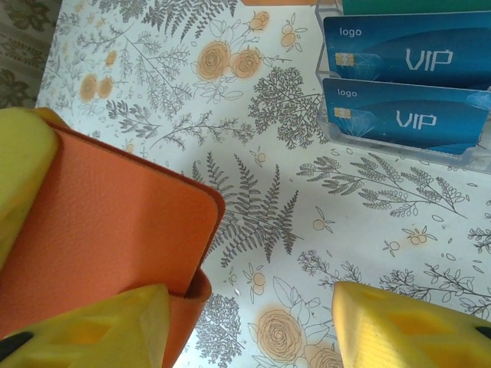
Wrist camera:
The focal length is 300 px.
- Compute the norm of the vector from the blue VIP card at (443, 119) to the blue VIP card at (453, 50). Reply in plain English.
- Around 3.6 cm.
